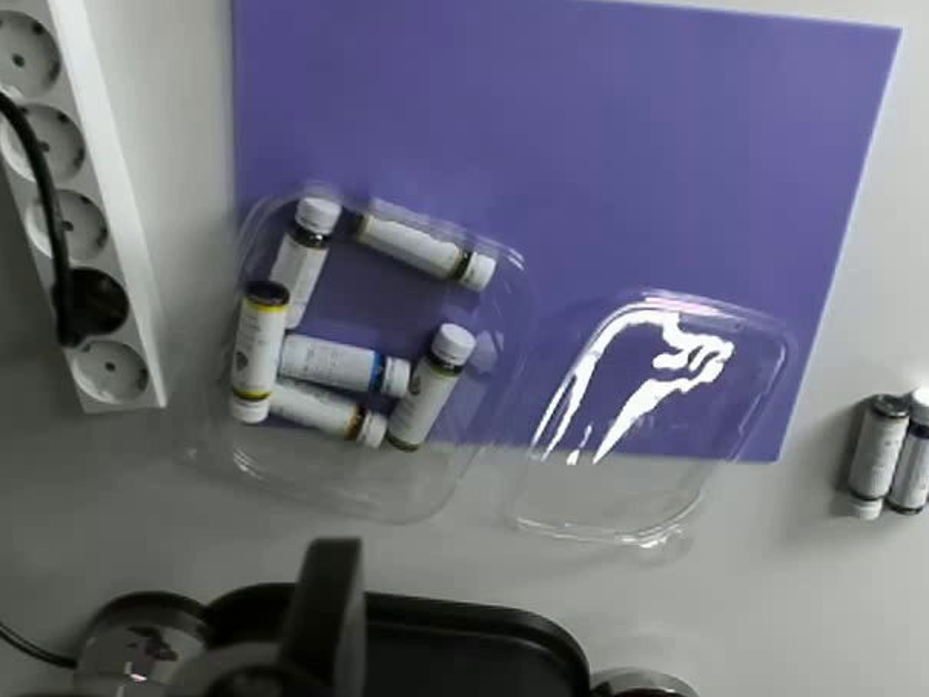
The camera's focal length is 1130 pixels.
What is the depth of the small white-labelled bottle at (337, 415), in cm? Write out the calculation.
Physical span ≈ 6.9 cm
Opposite edges: (273, 394), (387, 432)
Span in pixels = √((387 - 273)² + (432 - 394)²) = 120 px
Distance = focal length · physical span / span in pixels = 1130 · 6.9 / 120 = 65.0 cm
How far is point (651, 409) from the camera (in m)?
0.671
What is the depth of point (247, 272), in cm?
61.9
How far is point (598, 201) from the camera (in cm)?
59.7
